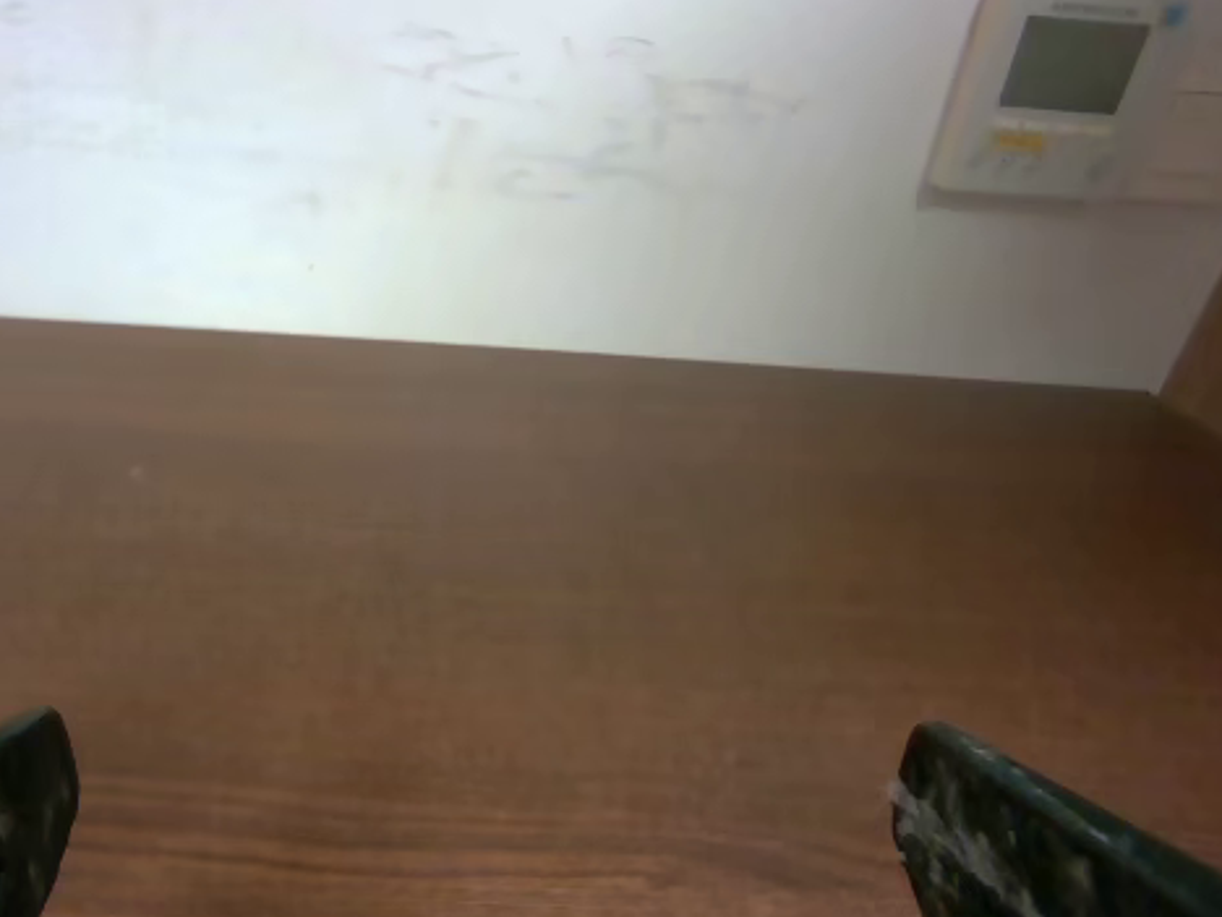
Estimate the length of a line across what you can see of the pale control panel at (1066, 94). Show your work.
True size: about 14.0 cm
Endpoints: (955, 87), (1166, 102)
Size in pixels = sqrt((1166 - 955)^2 + (102 - 87)^2) = 212 px
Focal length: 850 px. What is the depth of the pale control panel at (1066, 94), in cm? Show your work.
Depth = focal length * true size / size in pixels = 850 * 14.0 / 212 = 56.1 cm
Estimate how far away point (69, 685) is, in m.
0.318
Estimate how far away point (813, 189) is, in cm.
57.6
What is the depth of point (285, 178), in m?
0.563
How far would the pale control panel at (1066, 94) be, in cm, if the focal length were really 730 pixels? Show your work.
Depth = focal length * true size / size in pixels = 730 * 14.0 / 212 = 48.2 cm
